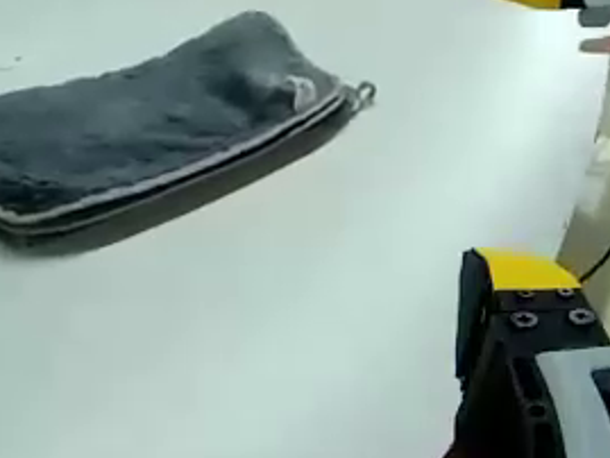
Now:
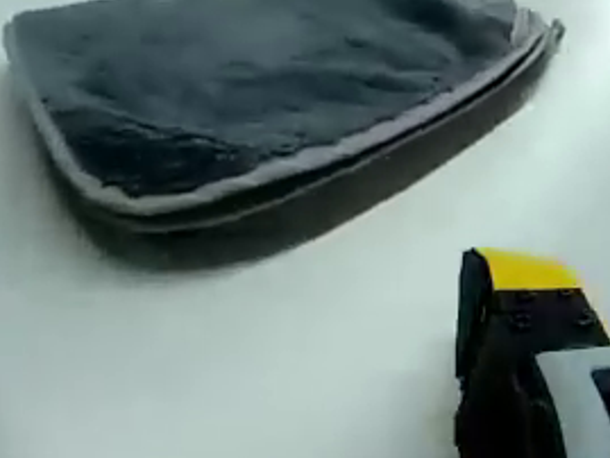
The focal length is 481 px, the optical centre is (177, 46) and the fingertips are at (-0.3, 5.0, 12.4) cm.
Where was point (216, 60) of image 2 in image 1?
[80, 133]
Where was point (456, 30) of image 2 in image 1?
[251, 104]
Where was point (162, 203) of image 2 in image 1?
[32, 217]
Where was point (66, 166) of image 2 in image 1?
out of view
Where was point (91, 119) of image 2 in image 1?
out of view
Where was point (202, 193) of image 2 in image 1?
[54, 212]
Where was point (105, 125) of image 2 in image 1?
[6, 178]
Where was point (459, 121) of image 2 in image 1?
[236, 169]
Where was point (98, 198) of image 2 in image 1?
[2, 216]
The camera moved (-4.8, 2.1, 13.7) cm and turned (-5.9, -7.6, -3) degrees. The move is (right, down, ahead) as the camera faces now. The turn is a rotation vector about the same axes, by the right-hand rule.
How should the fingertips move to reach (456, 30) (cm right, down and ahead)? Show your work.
Match in image 1: (251, 104)
Lens distortion: too large to triangulate
Estimated depth ≈ 23.2 cm
Right of the camera ≈ 15.4 cm
Down from the camera ≈ -0.9 cm
Offset = (right, down, depth) - fingertips = (15.4, -0.9, 23.2) - (-0.3, 5.0, 12.4) = (15.7, -5.9, 10.8) cm
If I closed now, would that point be between the fingertips? no
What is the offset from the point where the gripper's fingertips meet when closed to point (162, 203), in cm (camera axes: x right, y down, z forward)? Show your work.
Match in image 1: (32, 217)
Lens distortion: too large to triangulate
Estimated depth ≈ 13.9 cm
Right of the camera ≈ -0.5 cm
Down from the camera ≈ 4.7 cm
Offset = (right, down, depth) - fingertips = (-0.5, 4.7, 13.9) - (-0.3, 5.0, 12.4) = (-0.2, -0.3, 1.5) cm
If I closed now, would that point be between the fingertips? maybe
